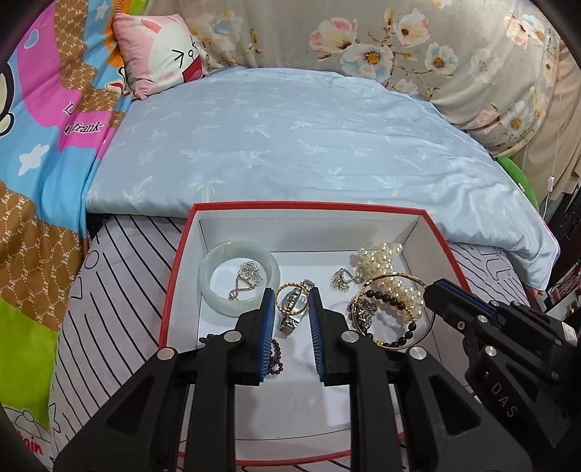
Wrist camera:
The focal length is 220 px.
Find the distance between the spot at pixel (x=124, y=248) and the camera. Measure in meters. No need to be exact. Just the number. 0.20
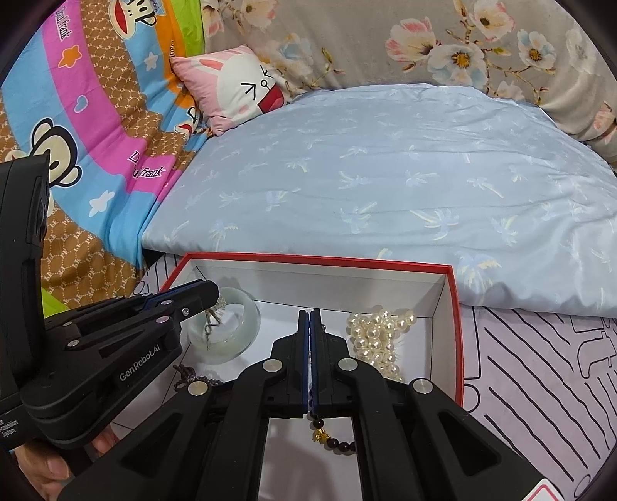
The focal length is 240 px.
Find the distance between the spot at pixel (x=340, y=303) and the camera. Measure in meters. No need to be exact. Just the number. 0.19
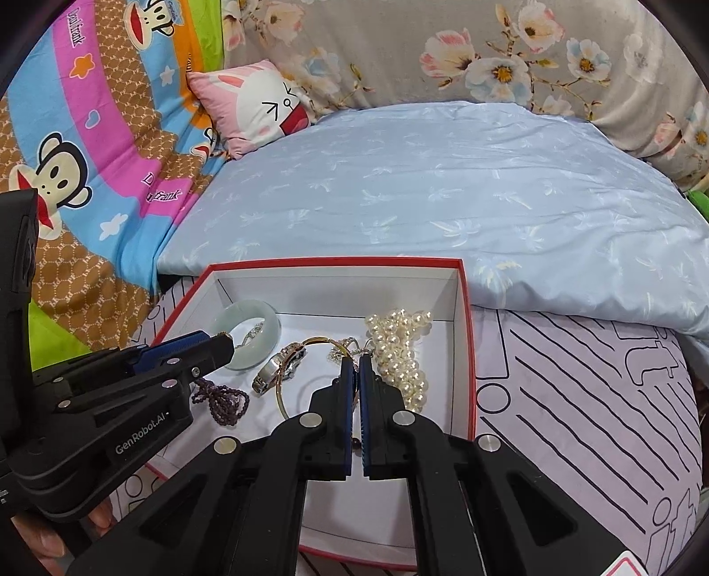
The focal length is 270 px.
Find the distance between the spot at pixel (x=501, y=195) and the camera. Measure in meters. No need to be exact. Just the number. 0.29
